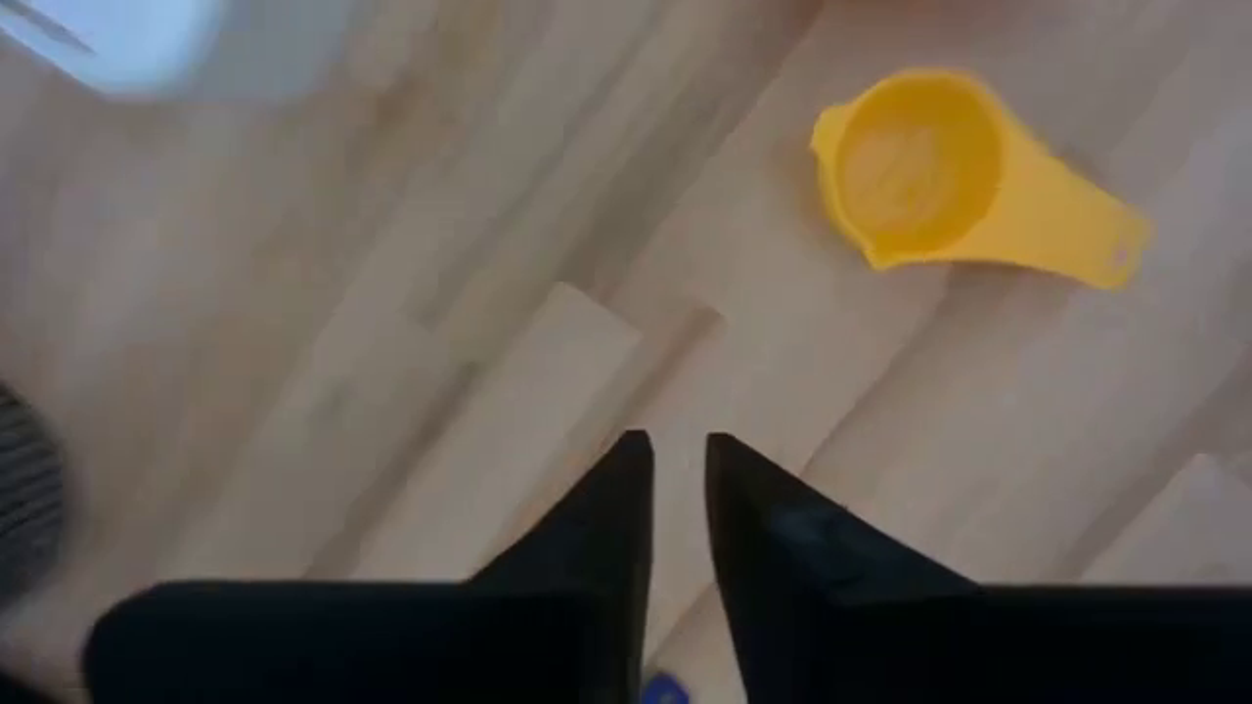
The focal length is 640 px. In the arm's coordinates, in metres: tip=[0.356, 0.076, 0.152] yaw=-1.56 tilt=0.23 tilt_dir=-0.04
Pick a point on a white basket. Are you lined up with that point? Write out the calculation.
White basket: at (141, 47)
Where the gripper would land: (651, 357)
Offset right in the picture ≈ -0.145 m
Offset up in the picture ≈ 0.099 m
Picture right, in the arm's axes = (cos(yaw), sin(yaw)) = (cos(-1.56), sin(-1.56)) = (0.011, -1.000)
Picture up, in the arm's axes = (-sin(yaw), cos(yaw)) = (1.000, 0.011)
Move = offset right * picture right + offset up * picture up = -0.145 * (0.011, -1.000) + 0.099 * (1.000, 0.011) = (0.097, 0.146) m
Target = tip + move = (0.356, 0.076) + (0.097, 0.146) = (0.453, 0.222) m
Length of the move = sqrt(0.097^2 + 0.146^2) = 0.175 m
Lined up (within 0.02 m)? 0.175 >= 0.02, so no
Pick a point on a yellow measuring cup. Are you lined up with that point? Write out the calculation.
Yellow measuring cup: at (949, 188)
Where the gripper would land: (651, 357)
Offset right in the picture ≈ 0.113 m
Offset up in the picture ≈ 0.066 m
Picture right, in the arm's axes = (cos(yaw), sin(yaw)) = (cos(-1.56), sin(-1.56)) = (0.011, -1.000)
Picture up, in the arm's axes = (-sin(yaw), cos(yaw)) = (1.000, 0.011)
Move = offset right * picture right + offset up * picture up = 0.113 * (0.011, -1.000) + 0.066 * (1.000, 0.011) = (0.067, -0.112) m
Target = tip + move = (0.356, 0.076) + (0.067, -0.112) = (0.423, -0.036) m
Length of the move = sqrt(0.067^2 + (-0.112)^2) = 0.131 m
Lined up (within 0.02 m)? 0.131 >= 0.02, so no
